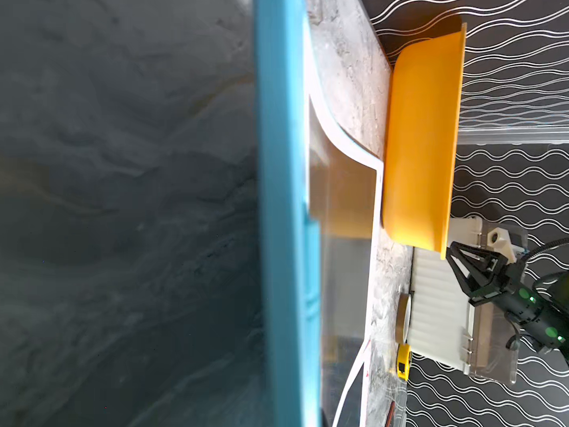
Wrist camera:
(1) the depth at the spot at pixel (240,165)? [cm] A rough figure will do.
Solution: 9 cm.
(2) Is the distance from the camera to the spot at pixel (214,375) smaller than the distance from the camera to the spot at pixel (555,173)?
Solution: Yes.
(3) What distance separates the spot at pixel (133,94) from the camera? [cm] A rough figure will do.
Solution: 6 cm.
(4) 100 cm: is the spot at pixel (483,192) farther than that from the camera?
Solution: No.
